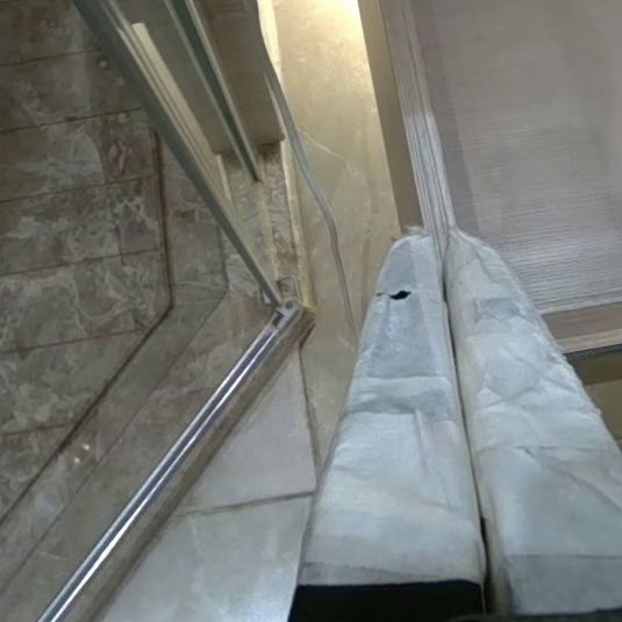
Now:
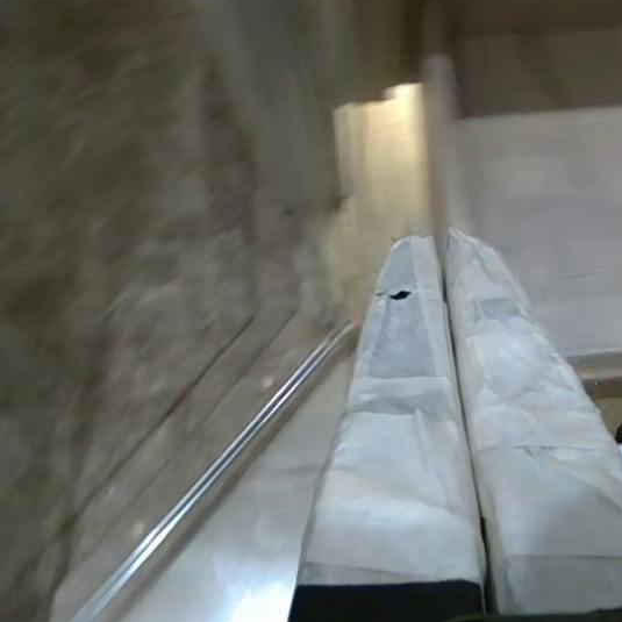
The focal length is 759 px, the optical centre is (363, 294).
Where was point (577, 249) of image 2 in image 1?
[597, 159]
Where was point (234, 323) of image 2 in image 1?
[145, 316]
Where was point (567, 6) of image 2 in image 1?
out of view
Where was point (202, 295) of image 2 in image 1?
[101, 283]
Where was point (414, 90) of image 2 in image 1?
out of view
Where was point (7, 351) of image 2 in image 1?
out of view
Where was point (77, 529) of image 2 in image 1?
out of view
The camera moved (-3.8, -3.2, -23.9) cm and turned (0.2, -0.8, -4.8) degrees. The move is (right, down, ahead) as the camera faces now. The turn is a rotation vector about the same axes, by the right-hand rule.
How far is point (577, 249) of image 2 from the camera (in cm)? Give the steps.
In image 1: (597, 159)
Lens distortion: small
With the camera's turn undone = (597, 159) rotated by (-0.2, 0.8, 4.8) degrees = (619, 182)
Shift in y = 182 - 249 = -67 px
Pixels from centre = 182 - 294 = -112 px
Depth = (focal length * move down - pixels from centre * move ahead) / shift = (759 * (-3.2) - (-112) * (-23.9)) / (-67) = (-2428.8 - 2676.8) / (-67) = -5105.6 / (-67) = 76.2 cm
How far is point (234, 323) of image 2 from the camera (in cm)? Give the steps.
In image 1: (145, 316)
Lens distortion: small
With the camera's turn undone = (145, 316) rotated by (-0.2, 0.8, 4.8) degrees = (155, 301)
Shift in x = 155 - 234 = -79 px
Pixels from centre = 155 - 363 = -208 px
Depth = (focal length * move right - pixels from centre * move ahead) / shift = (759 * (-3.8) - (-208) * (-23.9)) / (-79) = (-2884.2 - 4971.2) / (-79) = -7855.4 / (-79) = 99.4 cm
